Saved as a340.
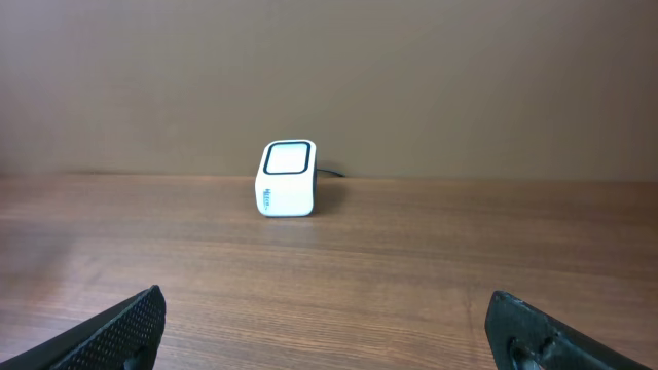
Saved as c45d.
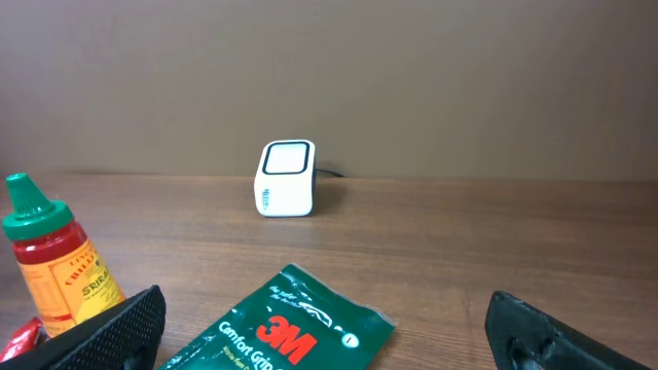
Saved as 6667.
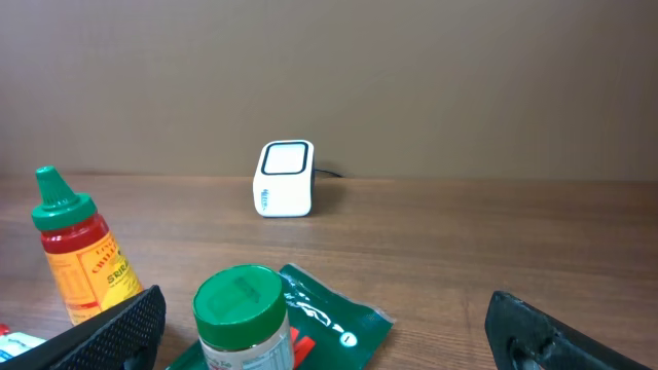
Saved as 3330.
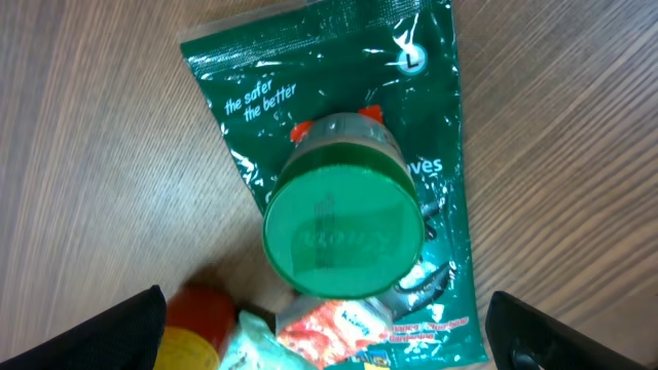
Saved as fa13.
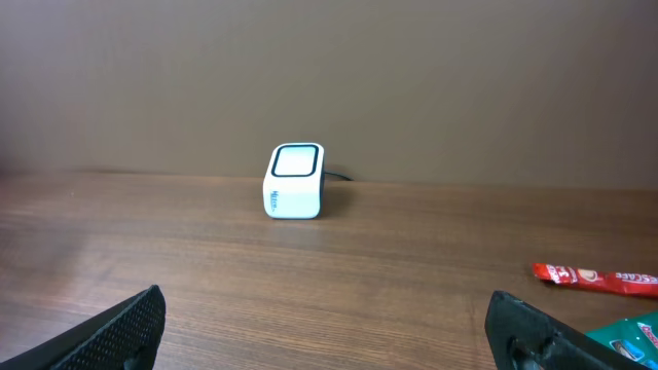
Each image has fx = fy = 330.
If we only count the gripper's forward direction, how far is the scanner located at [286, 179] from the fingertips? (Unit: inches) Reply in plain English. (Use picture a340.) That'd be 15.4 inches.
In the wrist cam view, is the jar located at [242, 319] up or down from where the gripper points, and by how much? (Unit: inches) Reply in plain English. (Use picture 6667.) Roughly 4.0 inches down.
